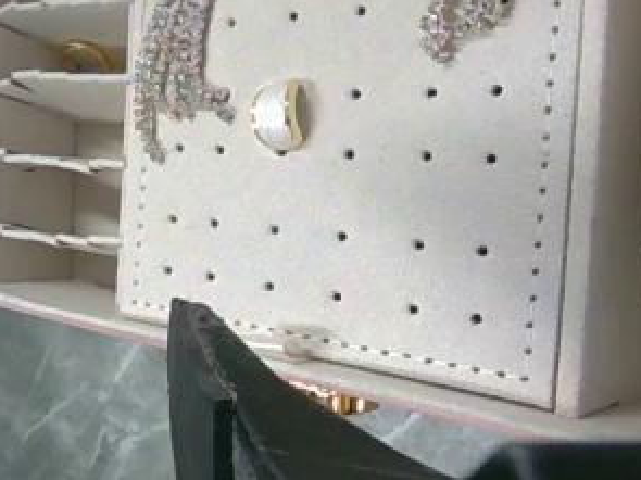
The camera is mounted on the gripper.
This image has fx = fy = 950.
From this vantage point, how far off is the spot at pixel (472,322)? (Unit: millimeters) 179 millimeters
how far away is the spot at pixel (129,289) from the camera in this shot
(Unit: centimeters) 22.3 centimeters
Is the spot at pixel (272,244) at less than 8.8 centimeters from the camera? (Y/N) N
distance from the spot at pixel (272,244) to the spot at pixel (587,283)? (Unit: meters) 0.063 meters
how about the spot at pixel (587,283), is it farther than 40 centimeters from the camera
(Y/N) N
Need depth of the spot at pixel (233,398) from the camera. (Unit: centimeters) 9.9 centimeters
